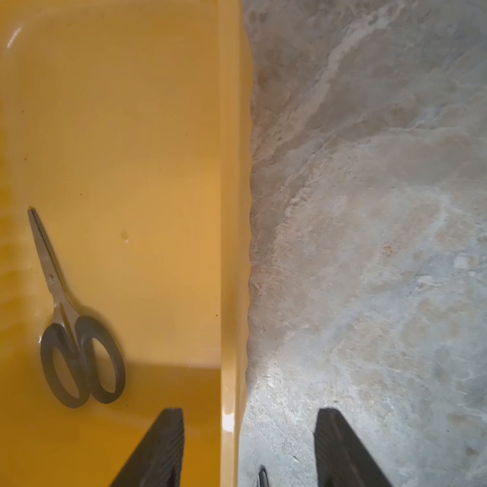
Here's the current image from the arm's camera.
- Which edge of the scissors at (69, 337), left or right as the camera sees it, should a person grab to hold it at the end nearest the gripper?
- Right
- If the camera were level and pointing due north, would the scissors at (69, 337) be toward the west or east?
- West
